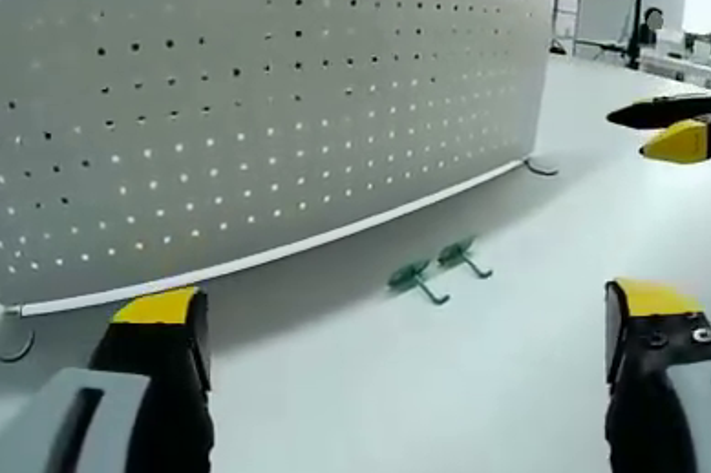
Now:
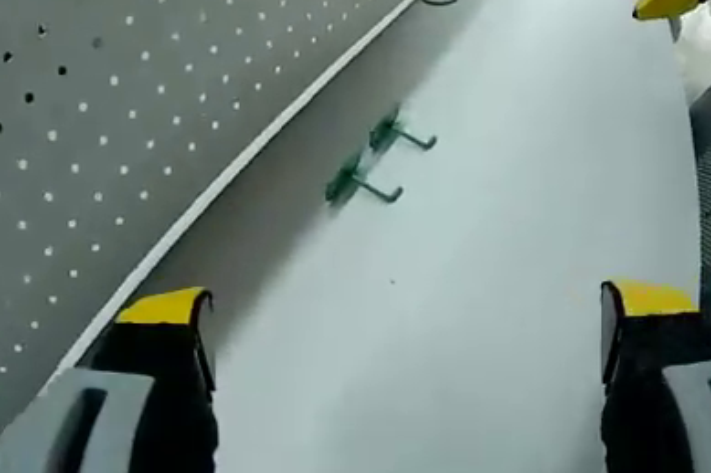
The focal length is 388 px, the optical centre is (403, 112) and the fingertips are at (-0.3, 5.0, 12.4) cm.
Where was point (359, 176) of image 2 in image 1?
[421, 278]
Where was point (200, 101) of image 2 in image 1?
[322, 176]
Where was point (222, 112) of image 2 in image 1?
[335, 192]
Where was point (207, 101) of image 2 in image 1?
[328, 178]
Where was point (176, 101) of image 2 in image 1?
[306, 167]
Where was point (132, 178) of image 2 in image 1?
[249, 202]
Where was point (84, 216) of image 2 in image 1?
[201, 207]
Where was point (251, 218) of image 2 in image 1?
[322, 275]
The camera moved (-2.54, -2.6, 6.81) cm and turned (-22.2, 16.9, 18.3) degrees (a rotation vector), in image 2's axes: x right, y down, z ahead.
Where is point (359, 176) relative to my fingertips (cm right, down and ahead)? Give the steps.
In image 1: (421, 278)
Lens distortion: too large to triangulate
Estimated depth ≈ 28.4 cm
Right of the camera = (x − centre x) × depth ÷ focal length = (359 − 403) × 28.4 ÷ 388 = -3.2 cm
Down from the camera = (y − centre y) × depth ÷ focal length = (176 − 112) × 28.4 ÷ 388 = 4.7 cm
Offset = (right, down, depth) − fingertips = (-3.2, 4.7, 28.4) − (-0.3, 5.0, 12.4) = (-2.9, -0.3, 16.0) cm
Between the fingers? no
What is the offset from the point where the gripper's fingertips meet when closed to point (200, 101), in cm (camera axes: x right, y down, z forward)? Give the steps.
In image 1: (322, 176)
Lens distortion: too large to triangulate
Estimated depth ≈ 24.8 cm
Right of the camera ≈ -14.4 cm
Down from the camera ≈ -0.8 cm
Offset = (right, down, depth) − fingertips = (-14.4, -0.8, 24.8) − (-0.3, 5.0, 12.4) = (-14.1, -5.8, 12.4) cm
Between the fingers? no
